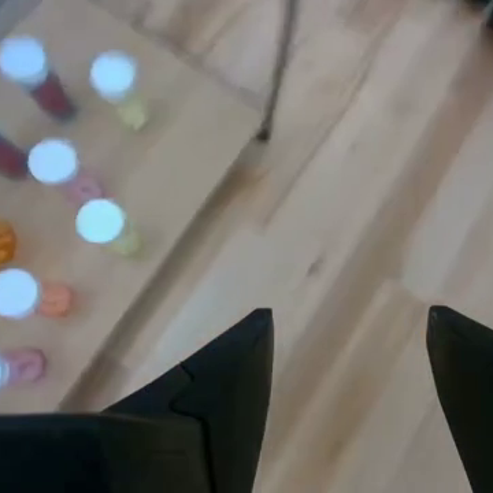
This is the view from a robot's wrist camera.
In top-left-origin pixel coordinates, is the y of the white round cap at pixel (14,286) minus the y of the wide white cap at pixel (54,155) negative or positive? Positive.
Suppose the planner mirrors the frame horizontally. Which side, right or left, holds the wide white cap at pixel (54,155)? Right.
